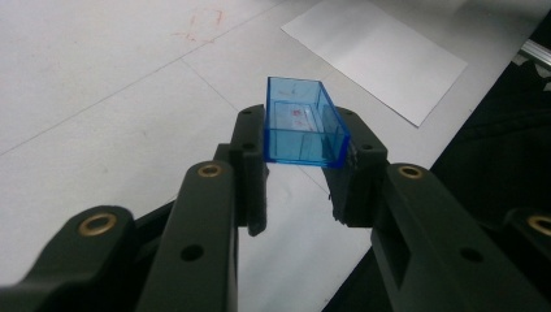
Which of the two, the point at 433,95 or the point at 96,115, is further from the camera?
the point at 433,95

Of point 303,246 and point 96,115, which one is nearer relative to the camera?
point 303,246

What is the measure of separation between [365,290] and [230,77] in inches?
7.00

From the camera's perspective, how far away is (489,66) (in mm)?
271

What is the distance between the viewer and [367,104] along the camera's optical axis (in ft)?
0.753

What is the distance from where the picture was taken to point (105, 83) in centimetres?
20.8

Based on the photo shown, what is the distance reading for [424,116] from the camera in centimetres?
23.1

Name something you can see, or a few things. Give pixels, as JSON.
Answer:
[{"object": "cap", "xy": [302, 122]}]

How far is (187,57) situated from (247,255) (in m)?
0.162

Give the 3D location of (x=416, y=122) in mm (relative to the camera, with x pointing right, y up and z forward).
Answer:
(113, 27, 226)

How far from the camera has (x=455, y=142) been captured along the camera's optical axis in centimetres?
22.8

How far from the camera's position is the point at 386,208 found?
0.263 feet

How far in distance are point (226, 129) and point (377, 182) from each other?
13.7cm

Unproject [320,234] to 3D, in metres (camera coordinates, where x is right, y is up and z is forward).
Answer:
(0.028, -0.049, 0.175)

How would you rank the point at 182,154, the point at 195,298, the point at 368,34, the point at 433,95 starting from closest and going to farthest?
the point at 195,298 < the point at 182,154 < the point at 433,95 < the point at 368,34

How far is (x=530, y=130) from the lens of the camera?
231 millimetres

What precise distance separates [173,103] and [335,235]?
0.147 meters

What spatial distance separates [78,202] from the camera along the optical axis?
166mm
